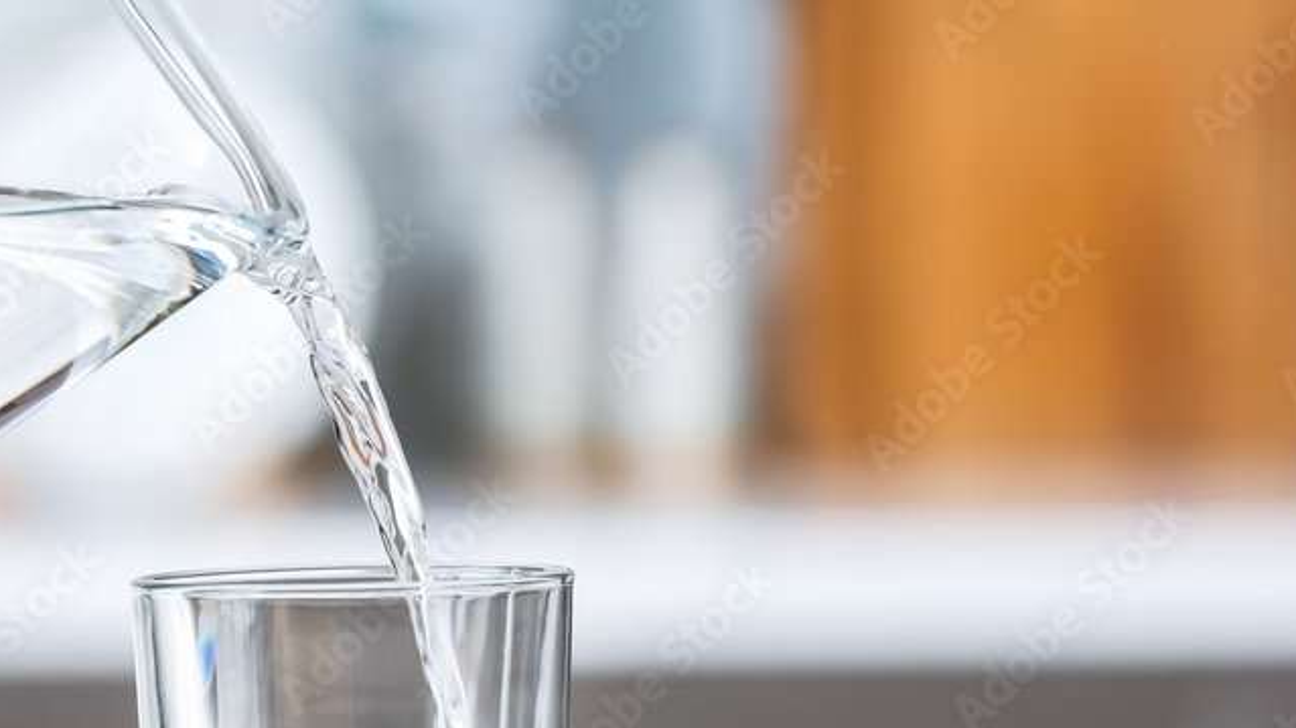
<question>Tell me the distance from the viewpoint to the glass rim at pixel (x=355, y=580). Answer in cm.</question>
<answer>approx. 65.4 cm</answer>
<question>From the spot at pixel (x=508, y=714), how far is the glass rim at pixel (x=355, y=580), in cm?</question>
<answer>approx. 3.8 cm</answer>
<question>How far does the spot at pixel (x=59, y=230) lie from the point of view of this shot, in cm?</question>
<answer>approx. 63.3 cm</answer>
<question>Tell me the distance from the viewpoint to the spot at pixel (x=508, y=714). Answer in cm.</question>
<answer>approx. 65.7 cm</answer>
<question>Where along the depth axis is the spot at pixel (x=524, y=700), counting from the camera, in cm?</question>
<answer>approx. 66.0 cm</answer>
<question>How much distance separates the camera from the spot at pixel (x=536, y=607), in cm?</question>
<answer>approx. 65.9 cm</answer>
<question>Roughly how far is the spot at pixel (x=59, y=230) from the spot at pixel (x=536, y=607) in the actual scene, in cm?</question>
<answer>approx. 11.1 cm</answer>
